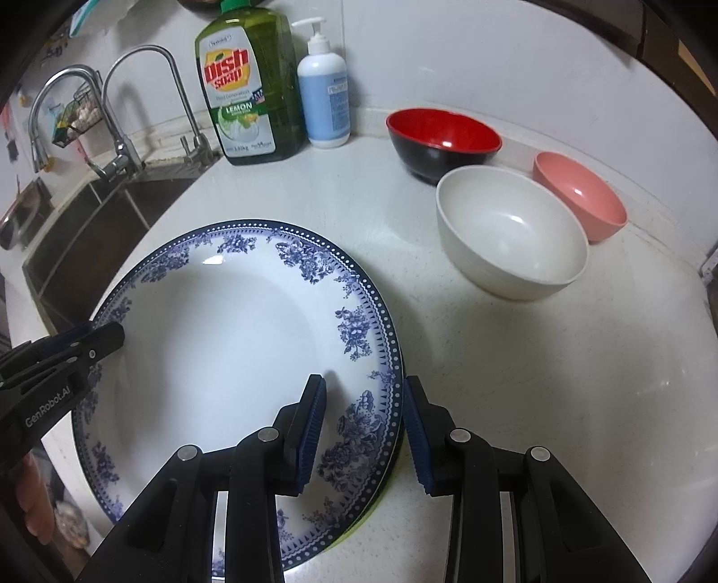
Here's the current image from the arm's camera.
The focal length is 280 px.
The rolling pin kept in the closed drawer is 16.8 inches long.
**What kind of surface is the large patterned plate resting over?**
It is over a white kitchen countertop next to a sink.

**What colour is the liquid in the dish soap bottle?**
Green

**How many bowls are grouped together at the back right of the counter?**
Three bowls

**Depth-wise, which is further back, the white bowl at (512, 233) or the spot at pixel (448, 227)?**
the white bowl at (512, 233)

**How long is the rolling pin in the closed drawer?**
The rolling pin is 16.8 inches long.

